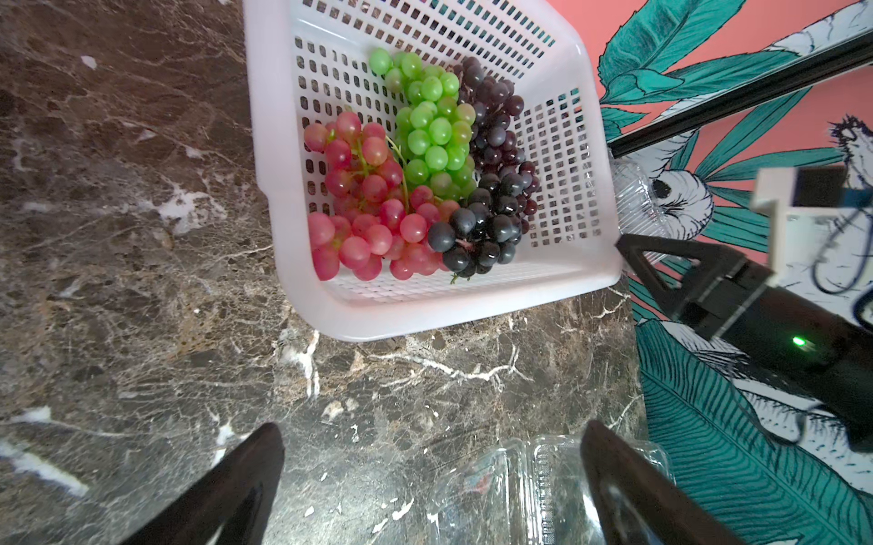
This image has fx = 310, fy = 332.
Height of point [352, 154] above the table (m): 0.037
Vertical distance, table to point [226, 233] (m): 0.000
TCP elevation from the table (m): 0.150
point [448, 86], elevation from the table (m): 0.063
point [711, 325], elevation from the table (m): 0.177
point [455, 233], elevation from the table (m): 0.077
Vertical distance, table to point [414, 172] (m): 0.046
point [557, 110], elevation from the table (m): 0.072
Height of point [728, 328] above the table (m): 0.186
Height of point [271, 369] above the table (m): 0.000
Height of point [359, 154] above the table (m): 0.040
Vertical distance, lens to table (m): 0.231
